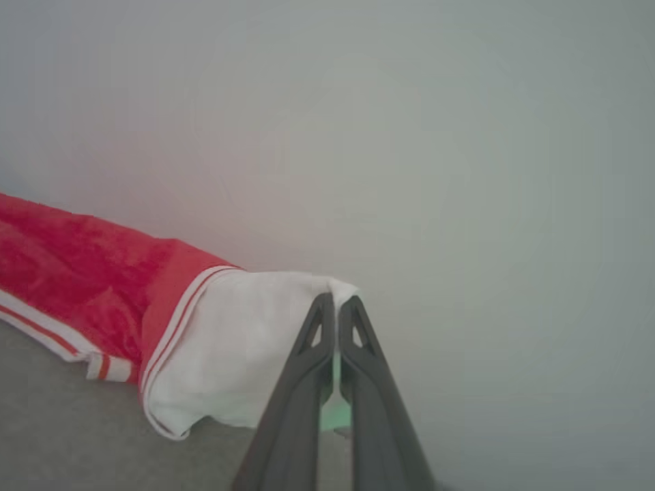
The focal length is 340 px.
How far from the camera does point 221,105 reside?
0.215 meters

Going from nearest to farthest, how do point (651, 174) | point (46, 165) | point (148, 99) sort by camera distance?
point (651, 174), point (148, 99), point (46, 165)

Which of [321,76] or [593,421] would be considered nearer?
[321,76]

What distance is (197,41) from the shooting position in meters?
0.200

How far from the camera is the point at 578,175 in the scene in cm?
17.3

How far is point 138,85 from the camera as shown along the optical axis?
0.225 metres

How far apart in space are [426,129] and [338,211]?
0.074 meters

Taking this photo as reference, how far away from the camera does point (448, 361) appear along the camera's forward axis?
0.256 metres

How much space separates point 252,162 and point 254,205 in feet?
0.102

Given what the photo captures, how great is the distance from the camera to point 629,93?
168mm

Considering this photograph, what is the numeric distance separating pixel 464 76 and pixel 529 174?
6.4 centimetres

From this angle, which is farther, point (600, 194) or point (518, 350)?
point (518, 350)

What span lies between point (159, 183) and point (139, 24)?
0.342 ft

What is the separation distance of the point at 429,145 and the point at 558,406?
0.218 metres

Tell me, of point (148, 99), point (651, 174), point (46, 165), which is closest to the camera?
point (651, 174)

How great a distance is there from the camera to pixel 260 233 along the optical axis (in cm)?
25.2

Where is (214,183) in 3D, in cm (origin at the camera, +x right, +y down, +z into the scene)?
(-8.1, -4.5, 24.3)

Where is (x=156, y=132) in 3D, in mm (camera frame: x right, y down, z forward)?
(-120, -79, 238)

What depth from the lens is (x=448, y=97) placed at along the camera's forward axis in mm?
176

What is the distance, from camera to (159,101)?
0.226m

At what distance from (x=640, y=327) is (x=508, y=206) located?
0.116 m

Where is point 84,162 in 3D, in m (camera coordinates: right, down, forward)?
(-0.196, -0.067, 0.272)

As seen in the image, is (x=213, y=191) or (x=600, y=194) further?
(x=213, y=191)
